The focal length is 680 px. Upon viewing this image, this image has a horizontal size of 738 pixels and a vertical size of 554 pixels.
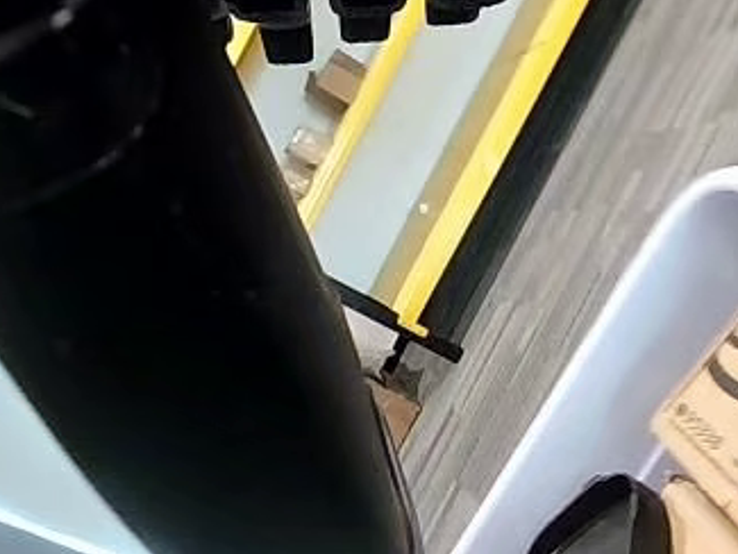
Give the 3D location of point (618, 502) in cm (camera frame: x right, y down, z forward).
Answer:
(16.3, 14.8, 49.1)

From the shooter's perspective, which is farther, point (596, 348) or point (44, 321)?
point (596, 348)

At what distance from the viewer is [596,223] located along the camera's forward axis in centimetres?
148.3

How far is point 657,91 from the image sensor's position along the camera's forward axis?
4.843ft

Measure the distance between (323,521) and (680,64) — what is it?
5.175ft

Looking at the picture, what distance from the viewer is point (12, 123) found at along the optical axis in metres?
0.047

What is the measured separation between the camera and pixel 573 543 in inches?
20.24

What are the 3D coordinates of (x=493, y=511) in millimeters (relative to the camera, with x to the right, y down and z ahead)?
(92, 175, 549)

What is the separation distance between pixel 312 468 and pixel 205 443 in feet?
0.039

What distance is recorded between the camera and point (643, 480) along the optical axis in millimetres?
491

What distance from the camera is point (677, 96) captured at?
1398 mm

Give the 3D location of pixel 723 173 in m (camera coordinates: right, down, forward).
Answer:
(0.226, -0.069, 0.467)

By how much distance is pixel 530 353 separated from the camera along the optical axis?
151.5 centimetres

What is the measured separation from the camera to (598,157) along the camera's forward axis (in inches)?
62.34

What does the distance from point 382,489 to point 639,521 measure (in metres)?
0.438

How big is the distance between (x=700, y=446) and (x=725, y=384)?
0.038 meters

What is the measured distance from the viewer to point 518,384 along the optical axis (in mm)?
1501
